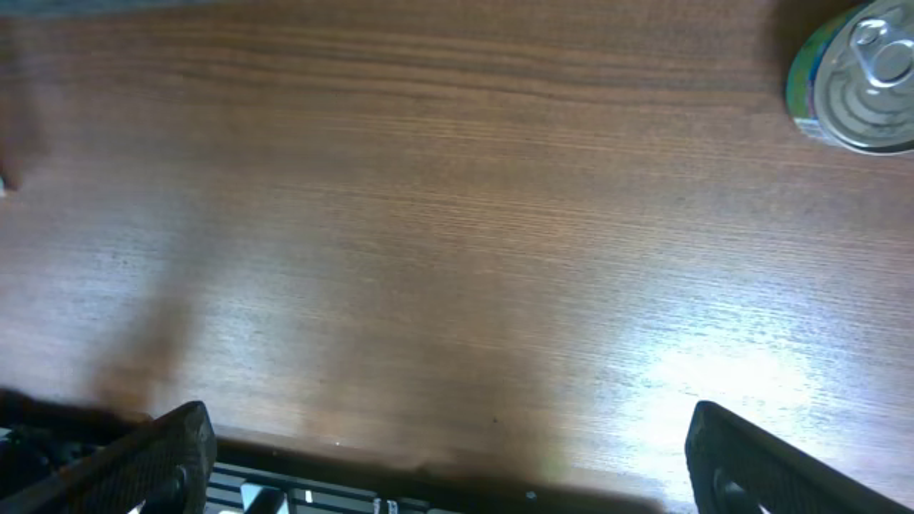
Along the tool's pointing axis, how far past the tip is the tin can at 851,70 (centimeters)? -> 17.1 centimeters or so.
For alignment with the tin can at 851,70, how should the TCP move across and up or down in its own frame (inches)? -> Go 7.6 inches right and 2.4 inches up.
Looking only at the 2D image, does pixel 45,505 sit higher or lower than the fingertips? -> Pixel 45,505 is lower in the 2D image.
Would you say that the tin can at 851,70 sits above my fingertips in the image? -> Yes.
